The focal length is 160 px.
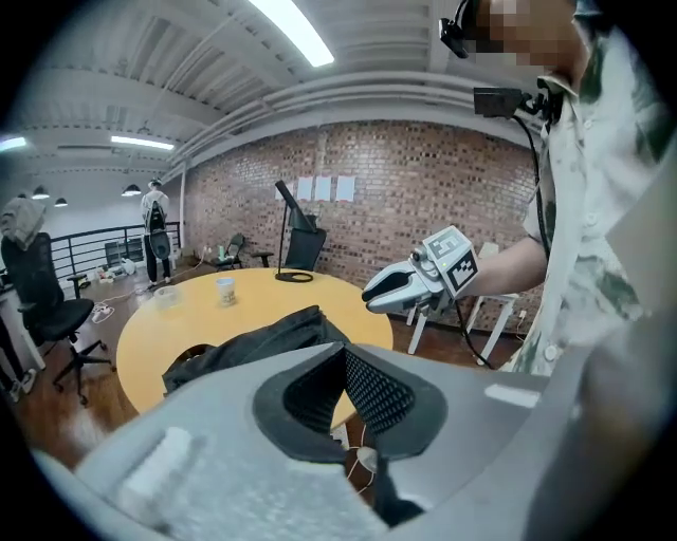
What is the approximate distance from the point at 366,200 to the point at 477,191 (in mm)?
1253

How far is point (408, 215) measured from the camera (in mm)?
1620

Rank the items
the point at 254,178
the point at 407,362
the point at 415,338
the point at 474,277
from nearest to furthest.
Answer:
the point at 407,362 → the point at 474,277 → the point at 415,338 → the point at 254,178

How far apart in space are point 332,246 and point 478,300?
189.7 cm

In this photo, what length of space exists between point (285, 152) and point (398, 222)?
5.994 ft

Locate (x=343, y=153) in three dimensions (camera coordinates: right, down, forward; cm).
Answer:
(3.0, -138.3, 167.6)

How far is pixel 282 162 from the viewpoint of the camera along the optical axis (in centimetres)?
193.5

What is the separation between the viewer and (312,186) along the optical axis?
1.885 meters

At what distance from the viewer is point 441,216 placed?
1.507 meters

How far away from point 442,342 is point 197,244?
194.86 inches

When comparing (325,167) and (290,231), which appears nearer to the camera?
(325,167)

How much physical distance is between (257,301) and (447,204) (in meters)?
1.899

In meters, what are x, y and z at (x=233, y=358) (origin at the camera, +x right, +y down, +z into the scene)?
(-0.212, 0.179, 0.256)

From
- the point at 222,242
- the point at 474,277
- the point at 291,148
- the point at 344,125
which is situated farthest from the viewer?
the point at 222,242

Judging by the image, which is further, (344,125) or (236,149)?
(236,149)

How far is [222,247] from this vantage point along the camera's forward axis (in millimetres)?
2133

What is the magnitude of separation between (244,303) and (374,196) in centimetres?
166.4

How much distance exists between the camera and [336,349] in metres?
0.099

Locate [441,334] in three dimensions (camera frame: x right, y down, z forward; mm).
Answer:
(1197, 786, 1634)

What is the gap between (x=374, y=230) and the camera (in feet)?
5.824

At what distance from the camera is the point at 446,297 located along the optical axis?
0.697 feet

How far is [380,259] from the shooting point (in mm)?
1826

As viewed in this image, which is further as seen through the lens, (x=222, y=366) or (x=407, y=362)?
(x=222, y=366)
